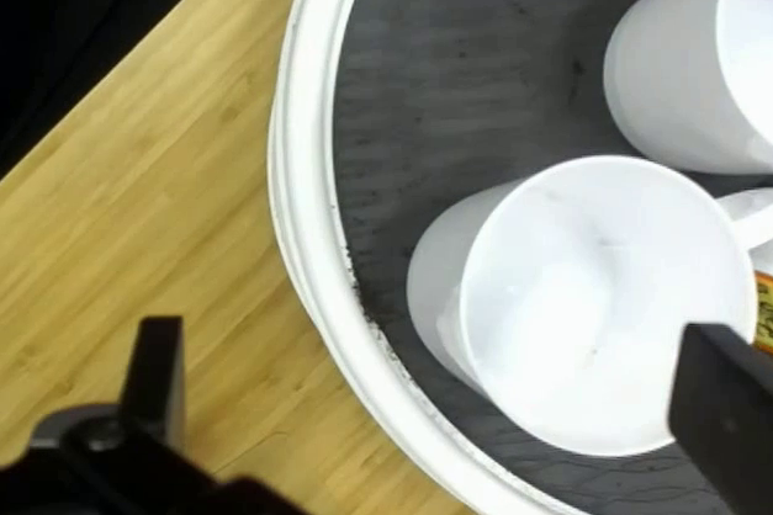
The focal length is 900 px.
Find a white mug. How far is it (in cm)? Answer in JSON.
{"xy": [581, 259], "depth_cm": 23.6}
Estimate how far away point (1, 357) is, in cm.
47.5
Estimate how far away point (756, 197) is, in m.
0.241
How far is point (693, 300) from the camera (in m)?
0.224
